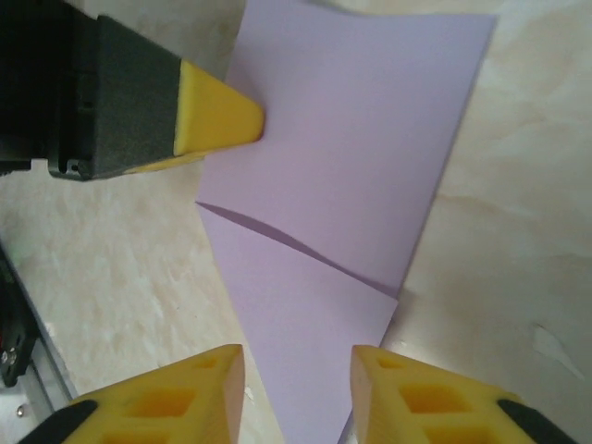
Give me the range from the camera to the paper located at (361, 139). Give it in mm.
146 mm.
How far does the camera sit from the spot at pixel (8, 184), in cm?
40.8 cm.
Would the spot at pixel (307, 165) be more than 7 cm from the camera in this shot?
Yes.
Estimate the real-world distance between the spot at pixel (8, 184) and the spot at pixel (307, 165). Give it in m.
0.413 m.
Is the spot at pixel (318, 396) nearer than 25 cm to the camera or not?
Yes.
